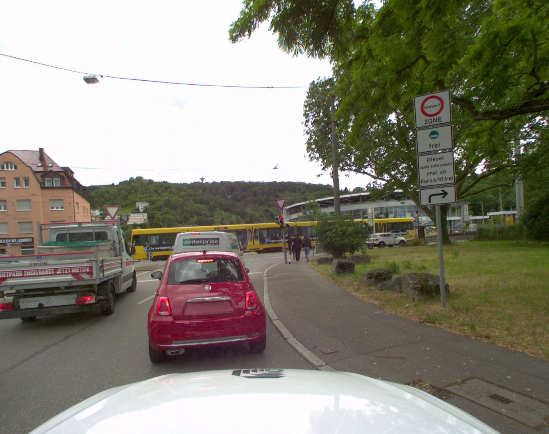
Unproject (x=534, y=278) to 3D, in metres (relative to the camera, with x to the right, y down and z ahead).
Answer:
(6.27, 1.51, 8.04)

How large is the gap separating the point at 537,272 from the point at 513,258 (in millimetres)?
4618

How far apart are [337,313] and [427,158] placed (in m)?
3.33

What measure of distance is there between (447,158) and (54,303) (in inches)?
319

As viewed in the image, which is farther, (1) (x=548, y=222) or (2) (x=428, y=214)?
(2) (x=428, y=214)

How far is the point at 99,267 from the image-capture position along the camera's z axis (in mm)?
6198

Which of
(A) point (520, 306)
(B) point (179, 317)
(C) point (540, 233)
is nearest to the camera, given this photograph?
(B) point (179, 317)

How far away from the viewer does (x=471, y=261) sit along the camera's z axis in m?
12.4

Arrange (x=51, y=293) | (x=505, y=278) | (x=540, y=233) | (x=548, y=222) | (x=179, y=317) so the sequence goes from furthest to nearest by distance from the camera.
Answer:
(x=540, y=233), (x=548, y=222), (x=505, y=278), (x=51, y=293), (x=179, y=317)

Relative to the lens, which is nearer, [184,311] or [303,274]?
[184,311]

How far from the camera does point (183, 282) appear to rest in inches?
163

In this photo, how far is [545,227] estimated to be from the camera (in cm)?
2099

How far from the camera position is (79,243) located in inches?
314

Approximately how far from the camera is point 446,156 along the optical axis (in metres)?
6.16

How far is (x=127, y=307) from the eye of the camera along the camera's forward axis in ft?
26.2

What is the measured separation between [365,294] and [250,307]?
4.66 metres

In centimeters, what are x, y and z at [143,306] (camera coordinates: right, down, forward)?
(-345, 232, 790)

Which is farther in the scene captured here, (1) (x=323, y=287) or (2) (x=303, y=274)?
(2) (x=303, y=274)

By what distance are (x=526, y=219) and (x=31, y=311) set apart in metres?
28.2

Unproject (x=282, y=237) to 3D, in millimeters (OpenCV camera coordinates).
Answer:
(778, 2411, 37078)

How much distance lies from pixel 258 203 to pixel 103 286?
29.2m

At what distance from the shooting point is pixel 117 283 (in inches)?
335

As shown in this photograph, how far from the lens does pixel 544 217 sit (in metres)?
21.9
